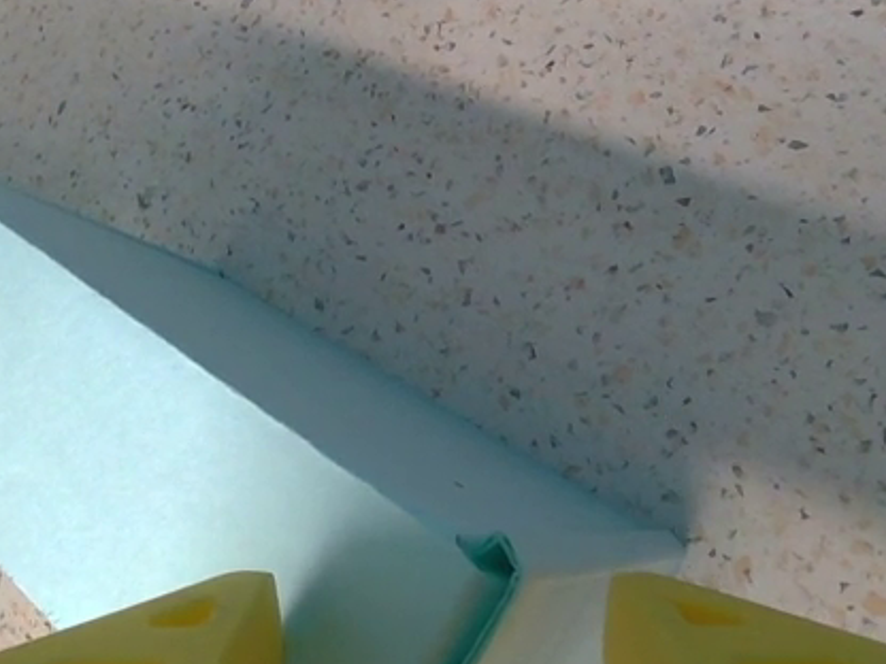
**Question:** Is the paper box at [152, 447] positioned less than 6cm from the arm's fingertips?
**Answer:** yes

